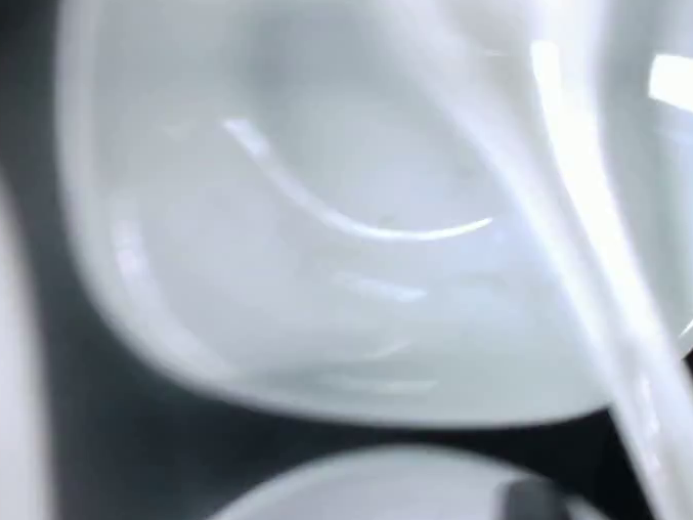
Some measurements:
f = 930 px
[INFO] range to the spoon at pixel (611, 263) (cm): 19
[INFO] direct distance the spot at pixel (118, 156)–the spot at pixel (380, 361) (cm): 6
[INFO] real distance the spot at pixel (211, 410) to the spot at pixel (234, 298) (cm): 3
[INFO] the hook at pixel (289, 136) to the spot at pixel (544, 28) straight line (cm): Not visible
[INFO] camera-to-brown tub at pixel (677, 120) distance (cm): Not in this picture
